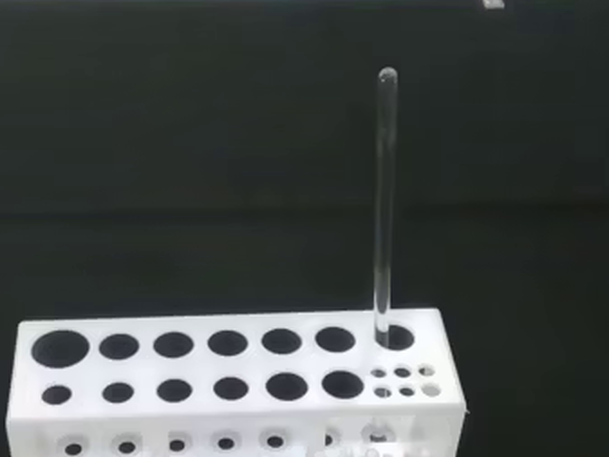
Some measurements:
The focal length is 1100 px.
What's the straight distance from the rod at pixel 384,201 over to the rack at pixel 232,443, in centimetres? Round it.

15 centimetres

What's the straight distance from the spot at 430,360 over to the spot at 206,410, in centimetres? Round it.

12 centimetres

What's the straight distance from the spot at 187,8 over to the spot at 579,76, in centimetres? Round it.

36 centimetres

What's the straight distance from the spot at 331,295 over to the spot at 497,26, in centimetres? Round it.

41 centimetres

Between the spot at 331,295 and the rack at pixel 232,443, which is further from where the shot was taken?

The spot at 331,295

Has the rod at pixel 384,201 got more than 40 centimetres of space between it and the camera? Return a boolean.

True

